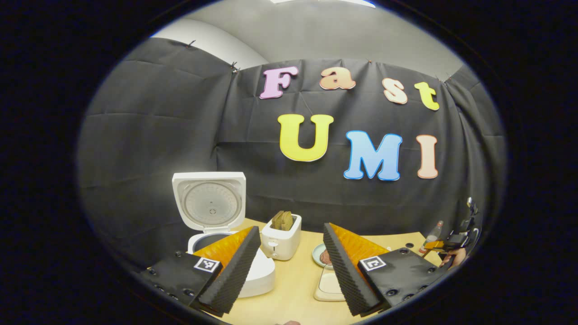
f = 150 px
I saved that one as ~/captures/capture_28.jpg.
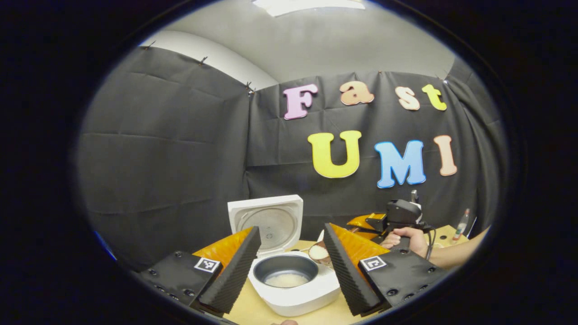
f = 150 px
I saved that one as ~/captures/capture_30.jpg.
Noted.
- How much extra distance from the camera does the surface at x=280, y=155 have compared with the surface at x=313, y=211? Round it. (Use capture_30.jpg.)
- It's 6 inches deeper.
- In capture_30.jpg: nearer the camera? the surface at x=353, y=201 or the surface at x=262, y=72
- The surface at x=353, y=201 is closer to the camera.
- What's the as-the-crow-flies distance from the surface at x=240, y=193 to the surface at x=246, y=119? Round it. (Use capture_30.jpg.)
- approx 30 inches
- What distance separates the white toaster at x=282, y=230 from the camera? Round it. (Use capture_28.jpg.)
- It's 23 inches away.
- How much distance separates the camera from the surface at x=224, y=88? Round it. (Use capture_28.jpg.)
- Depth: 42 inches.
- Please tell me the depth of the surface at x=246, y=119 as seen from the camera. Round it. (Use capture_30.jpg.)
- Roughly 48 inches.
